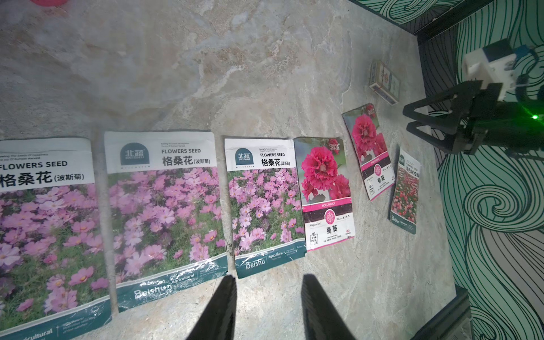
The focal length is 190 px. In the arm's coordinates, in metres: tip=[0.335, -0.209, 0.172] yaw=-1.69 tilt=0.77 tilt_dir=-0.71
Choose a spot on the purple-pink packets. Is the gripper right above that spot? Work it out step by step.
Purple-pink packets: pixel (164, 218)
Going straight down, the gripper lands at: (207, 233)
Gap right in the picture ~ -0.048 m
Gap up in the picture ~ 0.019 m
Picture right, in the arm's axes = (cos(yaw), sin(yaw)) = (cos(-1.69), sin(-1.69)) = (-0.119, -0.993)
Picture up, in the arm's axes = (-sin(yaw), cos(yaw)) = (0.993, -0.119)
Move = gap right * picture right + gap up * picture up = -0.048 * (-0.119, -0.993) + 0.019 * (0.993, -0.119) = (0.025, 0.045) m
Goal = tip + move = (0.335, -0.209) + (0.025, 0.045) = (0.360, -0.164) m
Distance to move = sqrt(0.025**2 + 0.045**2) = 0.051 m
Lined up (within 0.02 m)? 0.051 >= 0.02, so no
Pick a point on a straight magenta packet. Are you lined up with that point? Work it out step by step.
Straight magenta packet: pixel (324, 191)
Going straight down, the gripper lands at: (207, 233)
Gap right in the picture ~ 0.191 m
Gap up in the picture ~ 0.051 m
Picture right, in the arm's axes = (cos(yaw), sin(yaw)) = (cos(-1.69), sin(-1.69)) = (-0.119, -0.993)
Picture up, in the arm's axes = (-sin(yaw), cos(yaw)) = (0.993, -0.119)
Move = gap right * picture right + gap up * picture up = 0.191 * (-0.119, -0.993) + 0.051 * (0.993, -0.119) = (0.028, -0.196) m
Goal = tip + move = (0.335, -0.209) + (0.028, -0.196) = (0.363, -0.405) m
Distance to move = sqrt(0.028**2 + (-0.196)**2) = 0.198 m
Lined up (within 0.02 m)? 0.198 >= 0.02, so no
